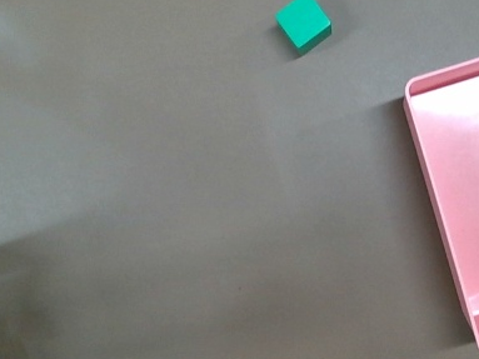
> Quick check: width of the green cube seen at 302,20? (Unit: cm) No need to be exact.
5 centimeters.
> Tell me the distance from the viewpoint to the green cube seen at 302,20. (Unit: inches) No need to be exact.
22 inches.
